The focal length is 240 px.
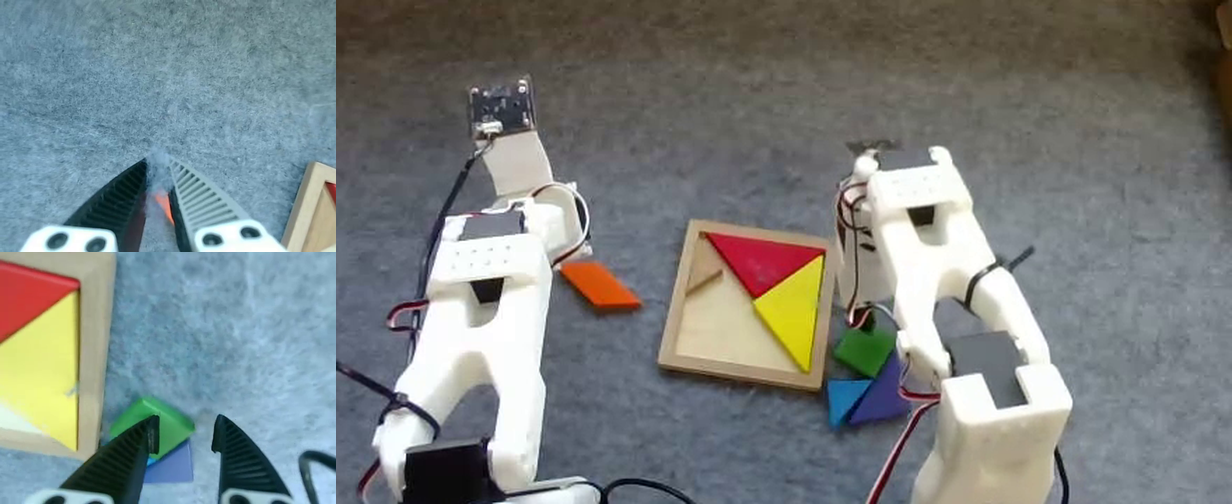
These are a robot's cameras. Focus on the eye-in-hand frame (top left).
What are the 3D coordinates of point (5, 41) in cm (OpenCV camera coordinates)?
(-11.5, -6.0, 16.8)

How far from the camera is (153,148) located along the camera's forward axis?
0.534ft

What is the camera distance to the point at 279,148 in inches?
6.46

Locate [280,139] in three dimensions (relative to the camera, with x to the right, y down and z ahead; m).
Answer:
(0.078, 0.010, 0.165)

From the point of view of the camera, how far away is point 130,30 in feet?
0.560

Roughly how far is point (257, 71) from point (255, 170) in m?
0.069

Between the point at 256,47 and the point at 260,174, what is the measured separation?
0.090 meters

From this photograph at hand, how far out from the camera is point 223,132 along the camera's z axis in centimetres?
16.4

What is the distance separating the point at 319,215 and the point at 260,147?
55 mm

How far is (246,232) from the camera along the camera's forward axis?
0.073 meters

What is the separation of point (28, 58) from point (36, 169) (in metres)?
0.077

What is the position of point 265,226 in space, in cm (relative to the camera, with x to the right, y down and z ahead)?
(6.5, 6.7, 15.9)

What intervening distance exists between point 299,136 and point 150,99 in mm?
107

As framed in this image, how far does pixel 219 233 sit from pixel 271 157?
109 millimetres

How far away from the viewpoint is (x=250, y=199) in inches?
6.32

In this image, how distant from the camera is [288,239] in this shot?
0.153m

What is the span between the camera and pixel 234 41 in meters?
0.171

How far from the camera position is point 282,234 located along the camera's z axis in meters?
0.159
